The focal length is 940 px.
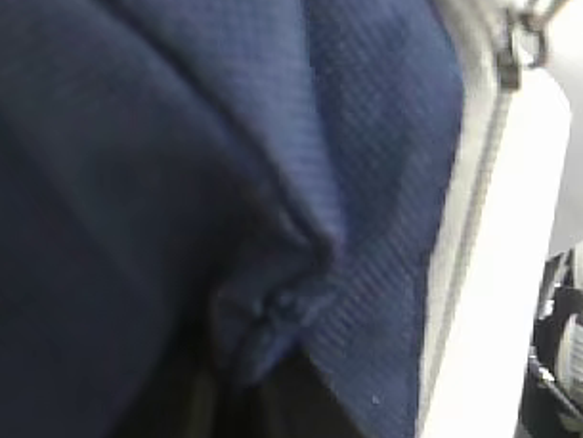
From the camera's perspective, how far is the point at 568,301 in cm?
122.0

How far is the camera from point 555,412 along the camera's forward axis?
48.26 inches

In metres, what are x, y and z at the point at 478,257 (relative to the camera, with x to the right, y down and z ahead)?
(0.109, 0.022, 0.564)

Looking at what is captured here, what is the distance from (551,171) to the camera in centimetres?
67.6

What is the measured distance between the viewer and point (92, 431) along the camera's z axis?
12.7 cm

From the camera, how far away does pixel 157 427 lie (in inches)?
3.55

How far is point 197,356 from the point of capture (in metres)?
0.105

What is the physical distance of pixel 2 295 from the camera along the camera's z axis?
0.124 m

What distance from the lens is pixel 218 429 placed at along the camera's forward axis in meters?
0.101

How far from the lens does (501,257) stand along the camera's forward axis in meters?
0.581
